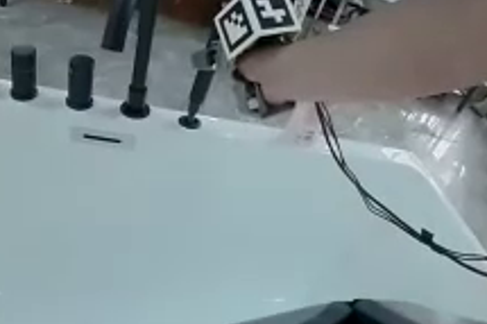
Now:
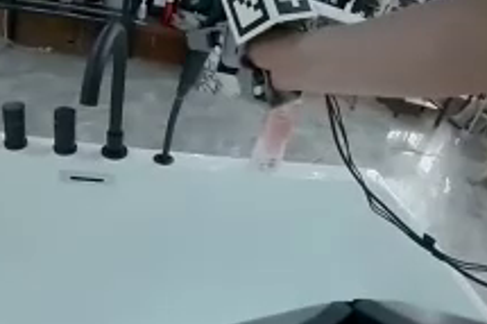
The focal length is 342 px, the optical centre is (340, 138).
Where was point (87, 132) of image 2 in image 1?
[105, 87]
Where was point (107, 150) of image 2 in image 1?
[127, 107]
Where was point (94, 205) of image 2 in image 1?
[106, 166]
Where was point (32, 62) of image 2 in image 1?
[51, 12]
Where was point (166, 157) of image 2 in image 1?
[192, 120]
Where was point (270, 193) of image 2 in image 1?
[304, 169]
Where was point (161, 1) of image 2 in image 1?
out of view
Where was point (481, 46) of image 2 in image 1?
moved
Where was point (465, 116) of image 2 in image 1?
out of view
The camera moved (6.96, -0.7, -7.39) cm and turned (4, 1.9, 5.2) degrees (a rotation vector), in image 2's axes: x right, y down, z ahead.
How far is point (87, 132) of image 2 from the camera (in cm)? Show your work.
Same point in image 1: (105, 87)
Lens distortion: too large to triangulate
Depth ≈ 151.5 cm
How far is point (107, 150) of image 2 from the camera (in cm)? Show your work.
Same point in image 1: (127, 107)
Lens distortion: too large to triangulate
Depth ≈ 62.6 cm
